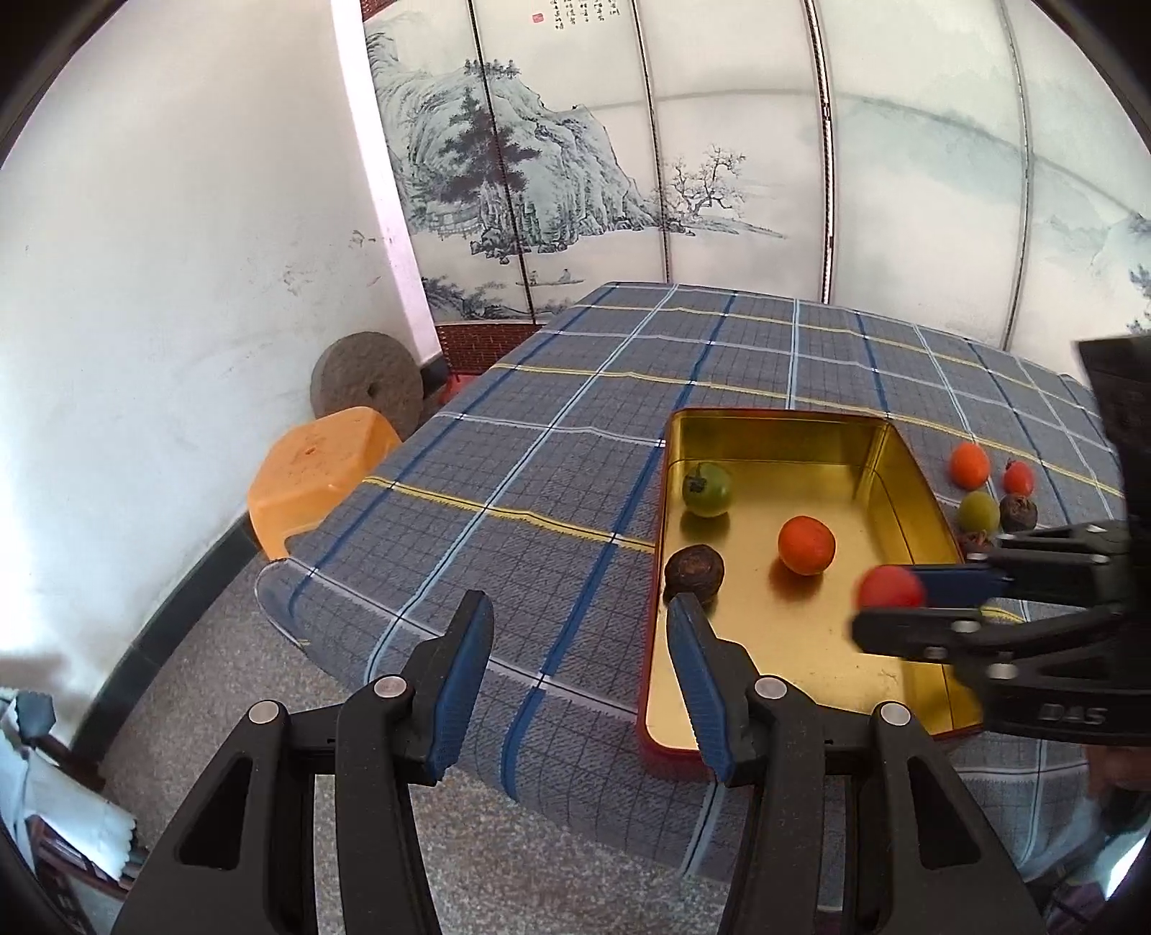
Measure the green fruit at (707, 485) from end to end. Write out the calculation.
True size ≈ 3.6 cm
Edges: (707, 462), (707, 518)
Size in pixels = 518 - 462 = 56 px
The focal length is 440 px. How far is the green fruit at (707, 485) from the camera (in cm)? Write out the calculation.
Distance = focal length · true size / size in pixels = 440 · 3.6 / 56 = 28.3 cm
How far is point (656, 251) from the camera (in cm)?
113.2
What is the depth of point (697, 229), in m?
1.00
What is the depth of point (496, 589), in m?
0.27
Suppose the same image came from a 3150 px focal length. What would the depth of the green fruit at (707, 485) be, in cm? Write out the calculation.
Distance = focal length · true size / size in pixels = 3150 · 3.6 / 56 = 202.5 cm
